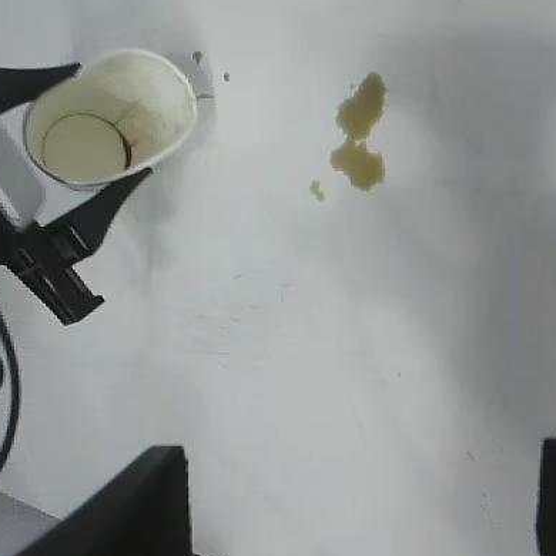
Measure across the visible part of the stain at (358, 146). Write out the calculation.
Actual size ≈ 5.5 cm
Edge pixels: (357, 187), (360, 84)
Size in the image = √((360 − 357)² + (187 − 84)²) = 103 px
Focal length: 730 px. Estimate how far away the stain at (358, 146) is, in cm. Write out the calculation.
Depth = focal length × actual size / size in the image = 730 × 5.5 / 103 = 39.0 cm
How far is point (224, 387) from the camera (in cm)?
49.3
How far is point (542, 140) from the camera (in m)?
0.340
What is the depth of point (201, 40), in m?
0.477
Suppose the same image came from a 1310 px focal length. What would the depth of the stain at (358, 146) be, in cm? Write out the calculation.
Depth = focal length × actual size / size in the image = 1310 × 5.5 / 103 = 70.0 cm
